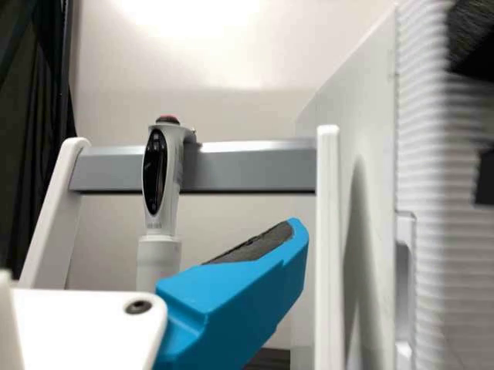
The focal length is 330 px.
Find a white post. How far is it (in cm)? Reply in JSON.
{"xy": [328, 307], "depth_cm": 24.7}
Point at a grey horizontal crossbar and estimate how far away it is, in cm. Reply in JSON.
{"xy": [280, 166], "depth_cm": 29.9}
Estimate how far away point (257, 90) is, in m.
1.010
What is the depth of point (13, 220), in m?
0.937
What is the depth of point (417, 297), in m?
0.215
